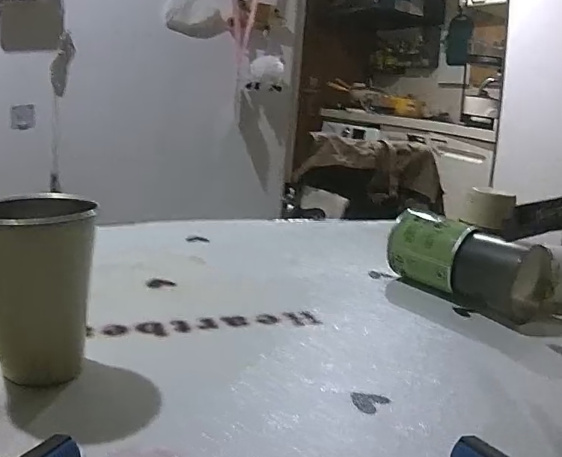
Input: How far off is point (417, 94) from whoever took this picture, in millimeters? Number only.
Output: 3301
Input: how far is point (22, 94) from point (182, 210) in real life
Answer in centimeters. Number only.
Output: 48.2
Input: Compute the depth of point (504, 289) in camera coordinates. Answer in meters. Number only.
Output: 0.469
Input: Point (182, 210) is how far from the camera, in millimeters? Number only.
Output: 1354
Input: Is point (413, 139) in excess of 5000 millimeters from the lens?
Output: Nope
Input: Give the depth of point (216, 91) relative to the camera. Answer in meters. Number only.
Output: 1.319
